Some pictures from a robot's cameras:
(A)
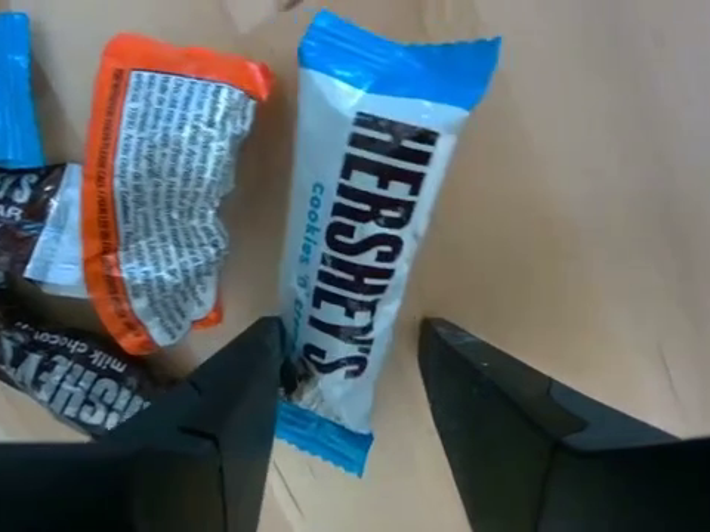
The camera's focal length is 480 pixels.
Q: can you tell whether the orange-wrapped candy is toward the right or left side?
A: Left
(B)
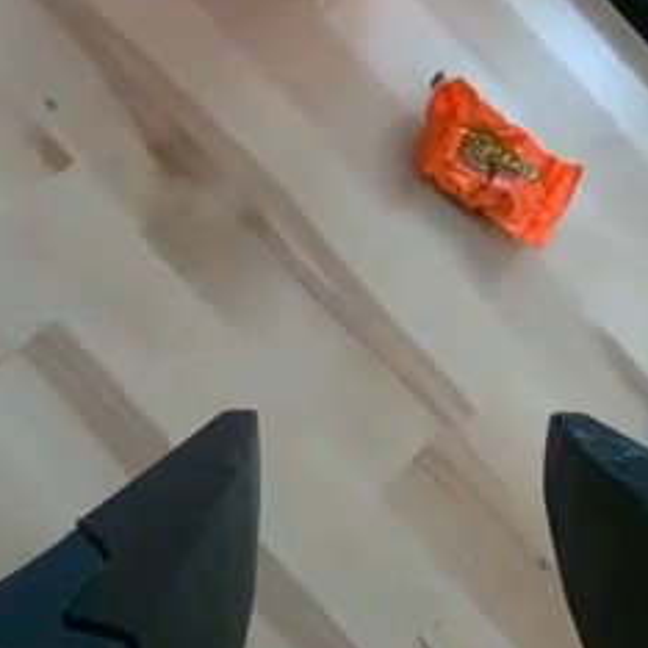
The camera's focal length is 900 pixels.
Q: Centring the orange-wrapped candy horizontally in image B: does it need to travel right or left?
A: Left
